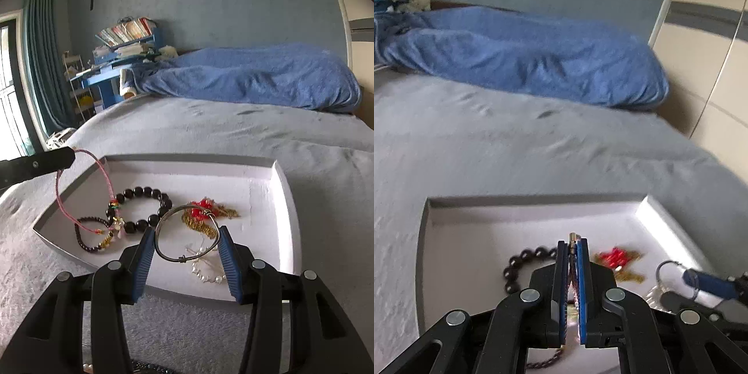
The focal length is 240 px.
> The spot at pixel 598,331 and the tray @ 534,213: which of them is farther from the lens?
The tray @ 534,213, I'd say.
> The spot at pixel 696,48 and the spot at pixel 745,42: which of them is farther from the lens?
The spot at pixel 696,48, I'd say.
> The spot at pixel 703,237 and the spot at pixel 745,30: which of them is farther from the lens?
The spot at pixel 745,30, I'd say.
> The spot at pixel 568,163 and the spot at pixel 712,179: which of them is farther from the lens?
The spot at pixel 712,179, I'd say.
